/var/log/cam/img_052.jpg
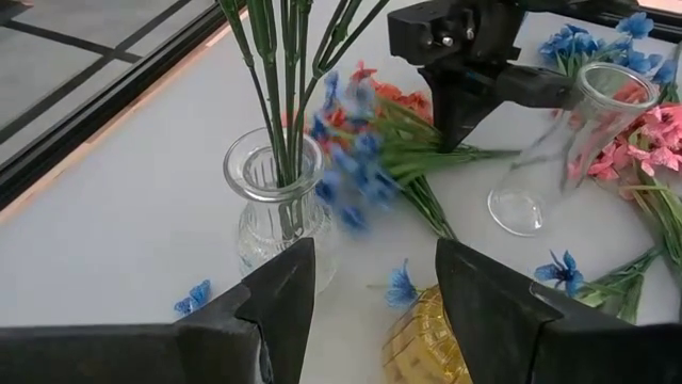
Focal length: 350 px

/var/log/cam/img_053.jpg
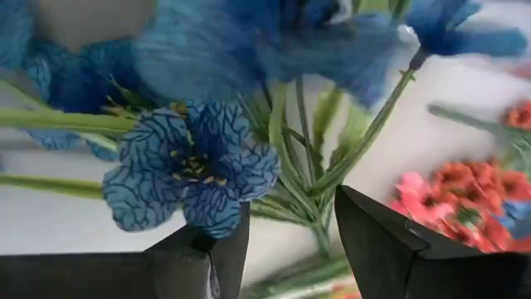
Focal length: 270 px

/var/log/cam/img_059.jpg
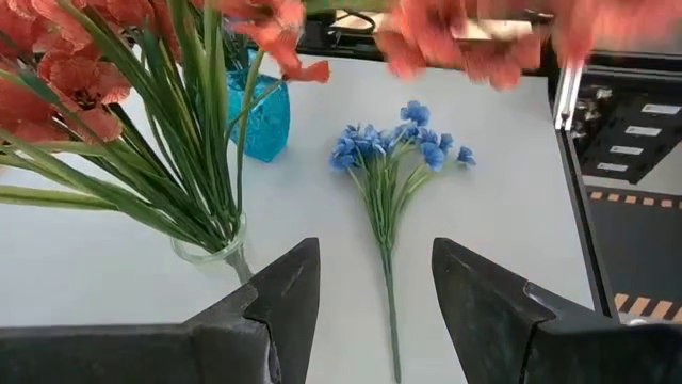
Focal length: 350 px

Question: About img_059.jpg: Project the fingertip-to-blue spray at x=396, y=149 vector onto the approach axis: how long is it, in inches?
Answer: 13.1 in

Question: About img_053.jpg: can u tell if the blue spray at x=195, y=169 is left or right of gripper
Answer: left

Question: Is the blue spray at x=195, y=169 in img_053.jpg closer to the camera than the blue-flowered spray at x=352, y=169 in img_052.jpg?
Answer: yes

